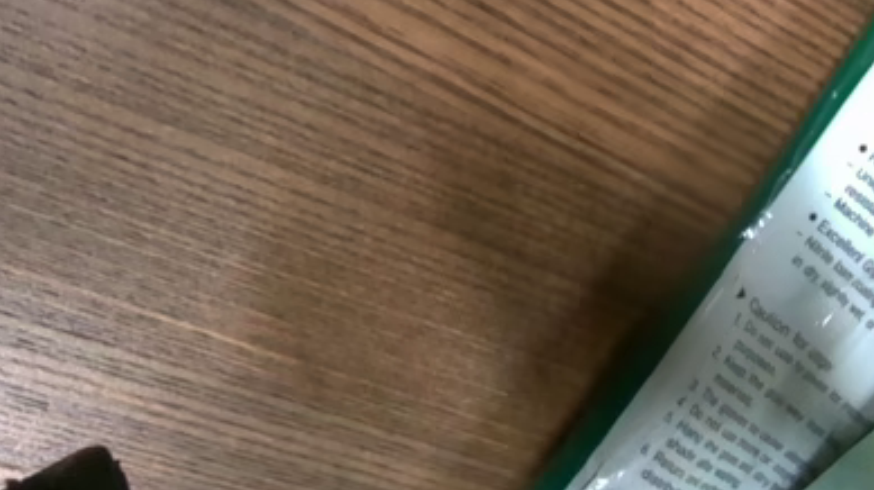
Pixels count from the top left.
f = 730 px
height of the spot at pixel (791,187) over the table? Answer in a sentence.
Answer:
It's 0.0 cm up.
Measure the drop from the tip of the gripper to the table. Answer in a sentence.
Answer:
The tips are 4.5 cm up.
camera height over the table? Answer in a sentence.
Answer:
The camera is at 13.1 cm.
